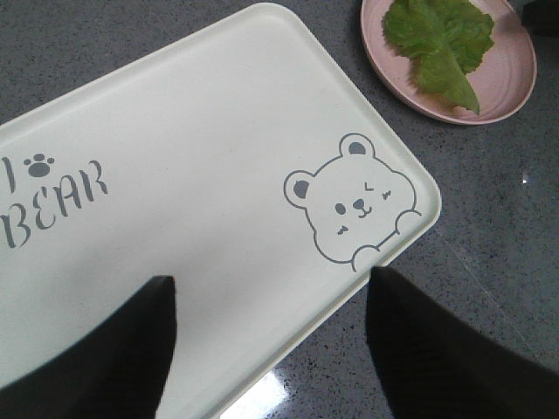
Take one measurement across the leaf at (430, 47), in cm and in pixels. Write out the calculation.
Physical span ≈ 10.6 cm
Endpoints: (386, 39), (481, 58)
Span in pixels = √((481 - 386)² + (58 - 39)²) = 97 px
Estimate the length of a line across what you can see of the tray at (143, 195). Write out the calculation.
Physical span ≈ 27.0 cm
Endpoints: (61, 97), (280, 359)
Span in pixels = √((280 - 61)² + (359 - 97)²) = 341 px
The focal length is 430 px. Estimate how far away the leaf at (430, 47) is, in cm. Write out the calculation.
Distance from the camera = focal length × physical span / span in pixels = 430 × 10.6 / 97 = 47.0 cm
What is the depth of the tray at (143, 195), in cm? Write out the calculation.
Distance from the camera = focal length × physical span / span in pixels = 430 × 27.0 / 341 = 34.0 cm
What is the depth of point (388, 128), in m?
0.405
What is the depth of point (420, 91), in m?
0.442
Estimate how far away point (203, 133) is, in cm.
37.4
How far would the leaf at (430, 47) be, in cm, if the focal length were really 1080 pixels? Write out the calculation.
Distance from the camera = focal length × physical span / span in pixels = 1080 × 10.6 / 97 = 118.0 cm
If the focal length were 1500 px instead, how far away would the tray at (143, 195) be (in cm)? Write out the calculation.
Distance from the camera = focal length × physical span / span in pixels = 1500 × 27.0 / 341 = 118.8 cm
